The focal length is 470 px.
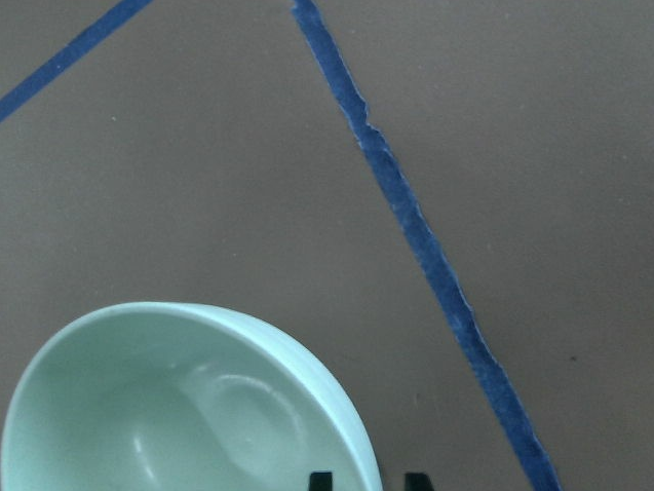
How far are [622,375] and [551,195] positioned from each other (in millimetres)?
64

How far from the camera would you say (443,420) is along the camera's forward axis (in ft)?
0.570

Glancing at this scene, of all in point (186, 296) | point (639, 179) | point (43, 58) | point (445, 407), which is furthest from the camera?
point (43, 58)

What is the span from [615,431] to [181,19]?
229 millimetres

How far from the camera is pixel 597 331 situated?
15.8cm

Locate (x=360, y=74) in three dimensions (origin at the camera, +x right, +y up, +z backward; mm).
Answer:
(13, 65, -180)

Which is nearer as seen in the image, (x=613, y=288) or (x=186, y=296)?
(x=613, y=288)

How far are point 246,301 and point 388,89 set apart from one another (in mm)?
101

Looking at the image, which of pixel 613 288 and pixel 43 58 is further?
pixel 43 58

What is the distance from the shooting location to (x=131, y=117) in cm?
21.1

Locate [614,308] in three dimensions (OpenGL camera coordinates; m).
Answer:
(0.095, -0.021, -0.156)

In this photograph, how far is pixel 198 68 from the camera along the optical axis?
0.658ft

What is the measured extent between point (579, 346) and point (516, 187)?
0.058 metres

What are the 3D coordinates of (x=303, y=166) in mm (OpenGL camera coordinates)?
(-9, 31, -188)

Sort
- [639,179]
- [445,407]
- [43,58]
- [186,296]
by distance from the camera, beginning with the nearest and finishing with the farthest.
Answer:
[639,179] → [445,407] → [186,296] → [43,58]

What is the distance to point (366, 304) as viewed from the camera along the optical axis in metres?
0.181

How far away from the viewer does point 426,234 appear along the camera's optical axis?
17.4 cm

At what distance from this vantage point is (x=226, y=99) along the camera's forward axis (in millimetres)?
197

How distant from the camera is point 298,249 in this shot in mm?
189

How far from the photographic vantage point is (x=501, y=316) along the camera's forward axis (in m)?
0.167

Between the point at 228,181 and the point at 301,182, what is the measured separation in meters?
0.032

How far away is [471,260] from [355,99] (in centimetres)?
7.4
